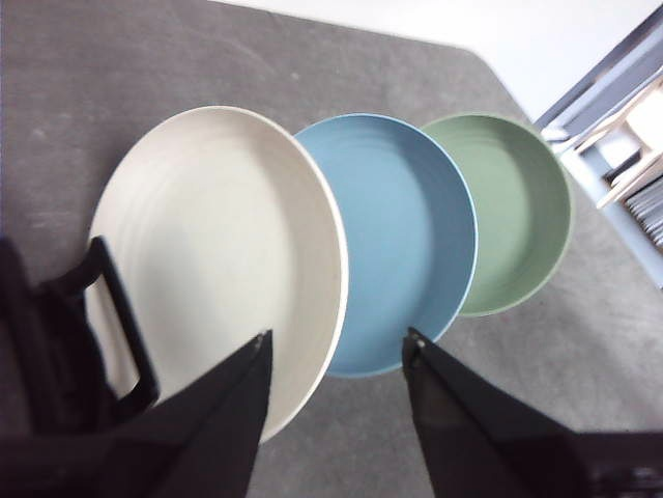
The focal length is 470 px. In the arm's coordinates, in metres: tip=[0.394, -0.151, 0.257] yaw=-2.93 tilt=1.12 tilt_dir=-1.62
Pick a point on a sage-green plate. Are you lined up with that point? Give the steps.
Sage-green plate: pixel (510, 168)
Spot straight below the gripper: below the picture
Offset right in the picture ≈ 0.241 m
Offset up in the picture ≈ 0.301 m
Picture right, in the arm's axes = (cos(yaw), sin(yaw)) = (cos(-2.93), sin(-2.93)) = (-0.978, -0.210)
Picture up, in the arm's axes = (-sin(yaw), cos(yaw)) = (0.210, -0.978)
Move = offset right × picture right + offset up × picture up = 0.241 × (-0.978, -0.210) + 0.301 × (0.210, -0.978) = (-0.172, -0.345) m
Target = tip + move = (0.394, -0.151) + (-0.172, -0.345) = (0.222, -0.496) m
Length of the move = √((-0.172)² + (-0.345)²) = 0.385 m
Lined up (within 0.02 m)? 0.385 ≥ 0.02, so no
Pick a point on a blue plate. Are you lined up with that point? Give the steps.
Blue plate: pixel (404, 199)
Spot straight below the gripper: below the picture
Offset right in the picture ≈ 0.112 m
Offset up in the picture ≈ 0.206 m
Picture right, in the arm's axes = (cos(yaw), sin(yaw)) = (cos(-2.93), sin(-2.93)) = (-0.978, -0.210)
Picture up, in the arm's axes = (-sin(yaw), cos(yaw)) = (0.210, -0.978)
Move = offset right × picture right + offset up × picture up = 0.112 × (-0.978, -0.210) + 0.206 × (0.210, -0.978) = (-0.066, -0.225) m
Target = tip + move = (0.394, -0.151) + (-0.066, -0.225) = (0.328, -0.376) m
Length of the move = √((-0.066)² + (-0.225)²) = 0.234 m
Lined up (within 0.02 m)? 0.234 ≥ 0.02, so no
